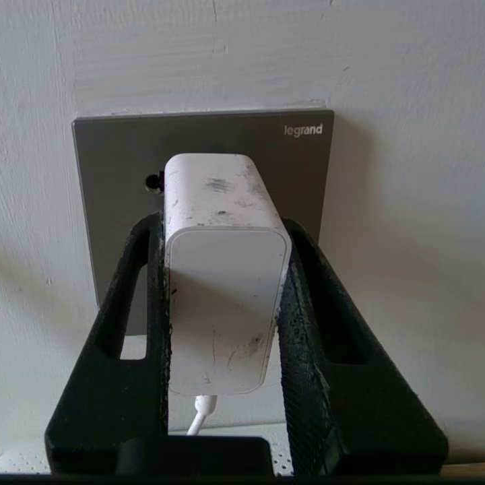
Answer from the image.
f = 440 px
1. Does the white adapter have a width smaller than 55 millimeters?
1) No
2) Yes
2) Yes
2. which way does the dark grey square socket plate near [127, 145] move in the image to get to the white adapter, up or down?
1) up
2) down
2) down
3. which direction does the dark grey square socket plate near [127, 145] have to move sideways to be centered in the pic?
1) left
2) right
2) right
